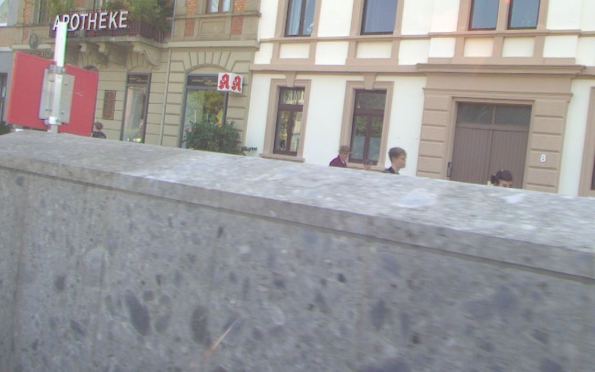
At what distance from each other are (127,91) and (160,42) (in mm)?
2271

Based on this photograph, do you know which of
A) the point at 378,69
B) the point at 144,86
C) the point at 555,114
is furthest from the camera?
the point at 144,86

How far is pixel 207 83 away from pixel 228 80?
1541 millimetres

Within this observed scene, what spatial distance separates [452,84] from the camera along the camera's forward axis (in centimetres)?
1282

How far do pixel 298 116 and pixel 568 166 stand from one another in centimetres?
783

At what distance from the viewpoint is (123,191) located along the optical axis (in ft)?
7.39

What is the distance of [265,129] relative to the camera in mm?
16271

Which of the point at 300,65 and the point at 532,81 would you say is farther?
the point at 300,65

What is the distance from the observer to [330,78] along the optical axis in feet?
49.3

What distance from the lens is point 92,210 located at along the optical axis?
7.73ft

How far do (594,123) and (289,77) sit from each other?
8.11 meters

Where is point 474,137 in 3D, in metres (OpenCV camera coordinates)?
(4.21, -1.11, 12.80)

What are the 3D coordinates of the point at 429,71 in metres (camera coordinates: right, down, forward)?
(3.18, -2.65, 13.03)

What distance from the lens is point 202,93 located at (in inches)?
733

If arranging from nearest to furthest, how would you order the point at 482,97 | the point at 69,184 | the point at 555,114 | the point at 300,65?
the point at 69,184 → the point at 555,114 → the point at 482,97 → the point at 300,65

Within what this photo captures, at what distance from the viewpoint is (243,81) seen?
1655 centimetres

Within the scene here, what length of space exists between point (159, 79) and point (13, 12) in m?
9.92

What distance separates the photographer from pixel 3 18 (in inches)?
1011

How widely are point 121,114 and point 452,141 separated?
12134 mm

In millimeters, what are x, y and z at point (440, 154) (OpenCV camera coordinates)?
(3412, -719, 12915)

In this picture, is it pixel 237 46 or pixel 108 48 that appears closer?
pixel 237 46

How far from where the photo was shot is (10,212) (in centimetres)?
273
